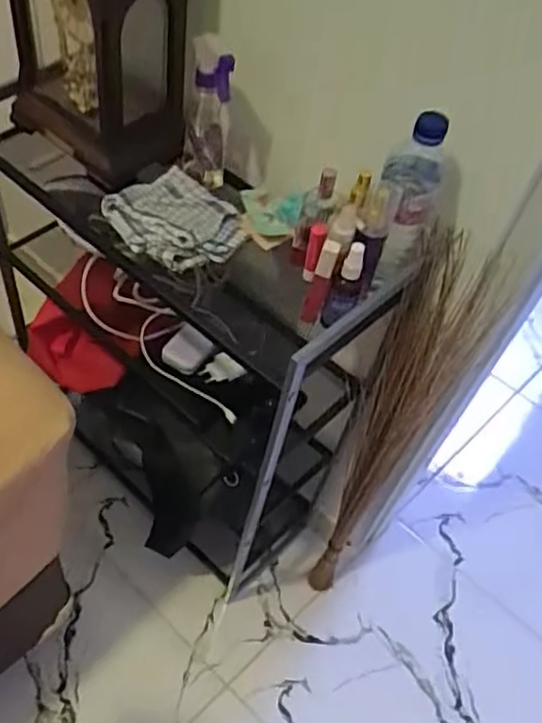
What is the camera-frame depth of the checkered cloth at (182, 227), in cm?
84.8
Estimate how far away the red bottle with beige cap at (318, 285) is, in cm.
76.6
